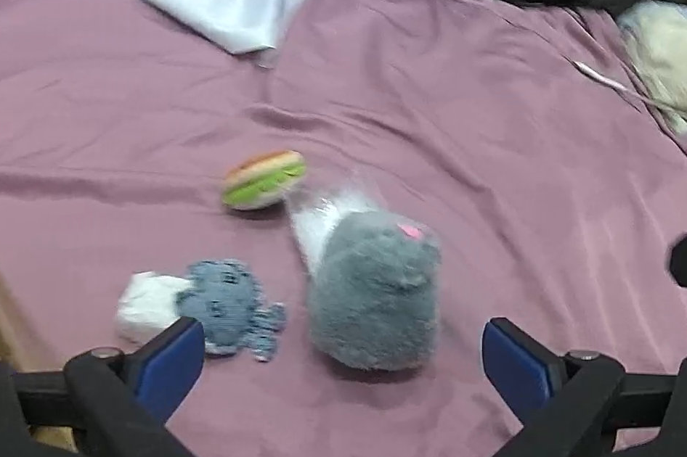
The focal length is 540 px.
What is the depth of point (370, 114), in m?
0.465
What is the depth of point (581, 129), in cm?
52.3
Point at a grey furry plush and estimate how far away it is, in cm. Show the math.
Pixel: (372, 307)
Endpoints: (369, 369), (378, 212)
Span in the image = √((378 - 369)² + (369 - 212)²) = 157 px
Real span ≈ 8.3 cm
Depth = focal length · real span / span in the image = 540 · 8.3 / 157 = 28.5 cm
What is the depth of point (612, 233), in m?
0.414
